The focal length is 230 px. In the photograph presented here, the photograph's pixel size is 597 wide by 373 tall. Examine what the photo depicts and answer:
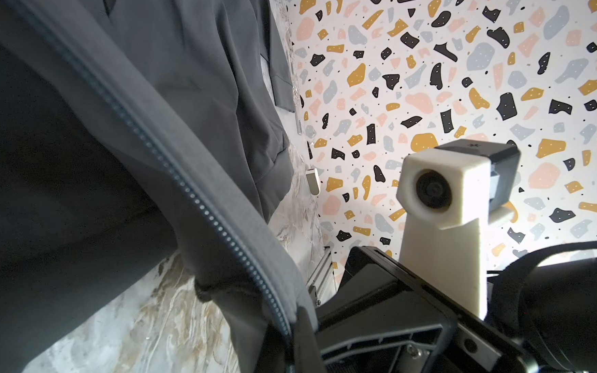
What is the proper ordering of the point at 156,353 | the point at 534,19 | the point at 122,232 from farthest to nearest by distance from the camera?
the point at 534,19 → the point at 156,353 → the point at 122,232

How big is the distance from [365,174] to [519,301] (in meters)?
0.55

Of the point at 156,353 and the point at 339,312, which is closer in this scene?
the point at 339,312

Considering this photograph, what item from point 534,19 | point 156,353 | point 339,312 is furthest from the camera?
point 534,19

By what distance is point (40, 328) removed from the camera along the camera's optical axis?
0.345 feet

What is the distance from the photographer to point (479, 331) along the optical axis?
4.58 inches

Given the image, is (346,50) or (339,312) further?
(346,50)

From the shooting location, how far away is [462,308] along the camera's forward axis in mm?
127

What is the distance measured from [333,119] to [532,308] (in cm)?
61.1

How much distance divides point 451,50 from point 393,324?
2.337 ft

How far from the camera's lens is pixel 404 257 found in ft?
0.53

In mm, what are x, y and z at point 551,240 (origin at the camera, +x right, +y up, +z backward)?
(610, -123, -586)

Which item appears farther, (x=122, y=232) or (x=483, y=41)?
(x=483, y=41)

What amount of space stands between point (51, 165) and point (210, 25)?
0.19 meters

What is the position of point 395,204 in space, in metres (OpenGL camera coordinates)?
(0.276, -0.050, -0.675)

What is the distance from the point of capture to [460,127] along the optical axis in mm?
618

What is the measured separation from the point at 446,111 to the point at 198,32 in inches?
24.69

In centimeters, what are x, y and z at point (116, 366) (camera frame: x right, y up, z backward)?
(-12.2, -11.2, -14.2)

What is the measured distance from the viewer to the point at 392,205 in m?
0.68

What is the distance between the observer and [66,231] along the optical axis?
11.9cm

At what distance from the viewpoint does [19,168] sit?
10.9 cm

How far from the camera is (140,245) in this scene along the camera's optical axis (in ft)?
0.51

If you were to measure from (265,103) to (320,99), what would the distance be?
0.40 m
